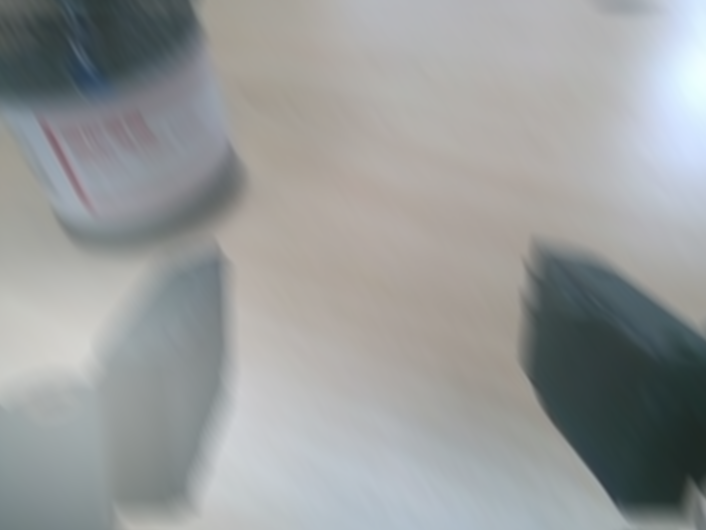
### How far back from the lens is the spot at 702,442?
about 2.8 inches

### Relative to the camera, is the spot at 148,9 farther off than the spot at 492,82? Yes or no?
no

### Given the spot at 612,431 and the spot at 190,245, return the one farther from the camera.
the spot at 190,245

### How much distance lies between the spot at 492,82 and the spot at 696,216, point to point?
about 4.8 inches

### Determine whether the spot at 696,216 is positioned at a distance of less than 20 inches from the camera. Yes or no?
yes

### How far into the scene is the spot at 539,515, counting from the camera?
about 5.8 inches

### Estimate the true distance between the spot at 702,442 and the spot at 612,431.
about 0.4 inches

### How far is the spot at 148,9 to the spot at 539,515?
about 7.3 inches

